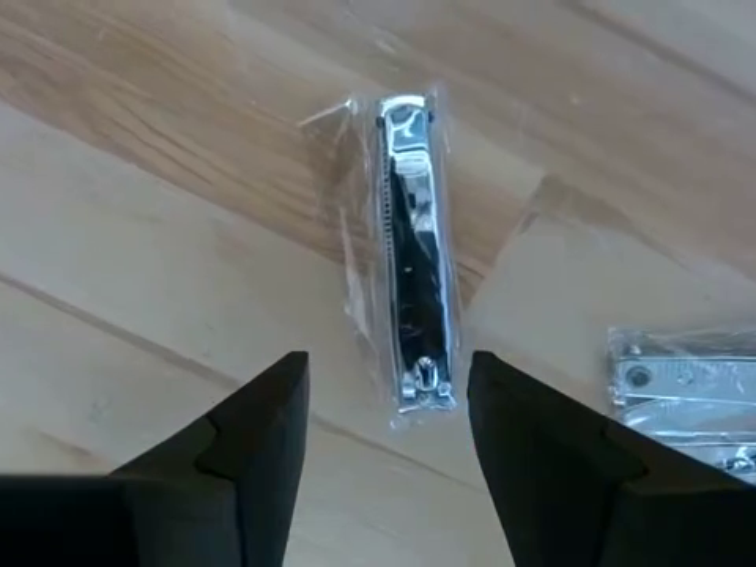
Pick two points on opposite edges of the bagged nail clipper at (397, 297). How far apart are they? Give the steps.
Physical span ≈ 8.0 cm
Opposite edges: (370, 100), (413, 411)
Span in the image = √((413 − 370)² + (411 − 100)²) = 314 px
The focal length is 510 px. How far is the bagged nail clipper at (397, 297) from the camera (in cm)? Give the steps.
Depth = focal length × physical span ÷ span in the image = 510 × 8.0 ÷ 314 = 13.0 cm
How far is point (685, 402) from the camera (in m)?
0.136
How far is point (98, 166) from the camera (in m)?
0.128
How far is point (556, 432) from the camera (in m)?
0.070
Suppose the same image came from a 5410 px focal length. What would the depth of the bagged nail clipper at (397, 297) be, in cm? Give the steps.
Depth = focal length × physical span ÷ span in the image = 5410 × 8.0 ÷ 314 = 137.8 cm
